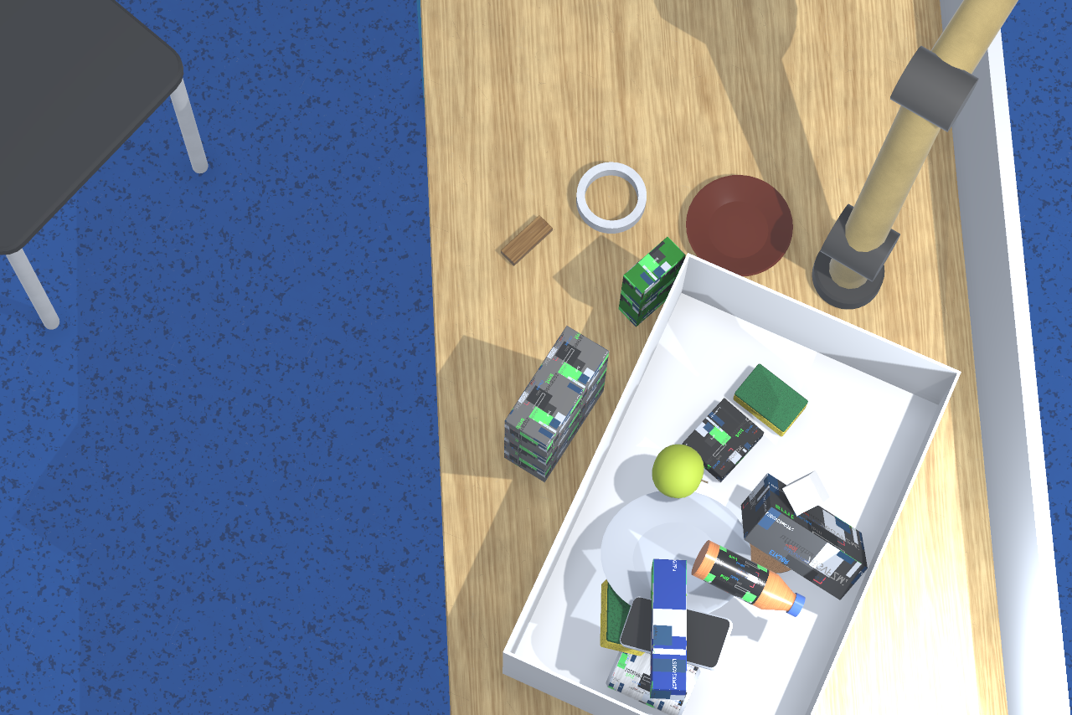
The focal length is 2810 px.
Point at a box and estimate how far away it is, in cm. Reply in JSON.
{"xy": [804, 538], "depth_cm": 373.4}
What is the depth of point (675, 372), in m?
3.932
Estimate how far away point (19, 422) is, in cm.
482.9
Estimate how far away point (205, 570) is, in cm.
476.3
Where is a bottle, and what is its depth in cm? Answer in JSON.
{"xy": [745, 579], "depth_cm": 369.6}
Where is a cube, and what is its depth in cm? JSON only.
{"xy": [806, 492], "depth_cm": 372.8}
